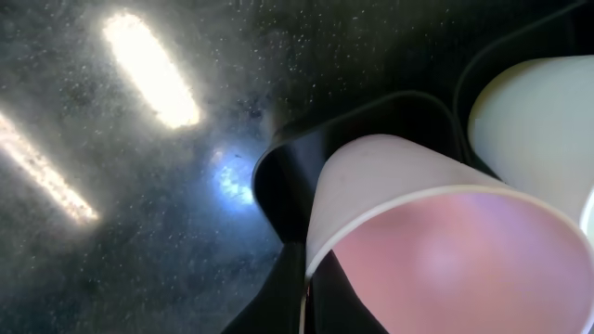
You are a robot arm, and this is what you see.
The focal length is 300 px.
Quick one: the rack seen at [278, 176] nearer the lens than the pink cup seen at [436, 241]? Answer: No
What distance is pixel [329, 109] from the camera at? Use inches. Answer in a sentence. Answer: The camera is separated from pixel [329, 109] by 6.6 in.
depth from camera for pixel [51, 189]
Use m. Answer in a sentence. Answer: From where the picture was taken, pixel [51, 189] is about 0.171 m away.
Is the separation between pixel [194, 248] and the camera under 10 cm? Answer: No
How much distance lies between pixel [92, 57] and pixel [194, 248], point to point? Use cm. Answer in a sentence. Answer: As the crow flies, pixel [92, 57] to pixel [194, 248] is 12.1 cm.
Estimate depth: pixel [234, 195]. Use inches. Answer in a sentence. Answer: From the lens, pixel [234, 195] is about 7.1 in away.
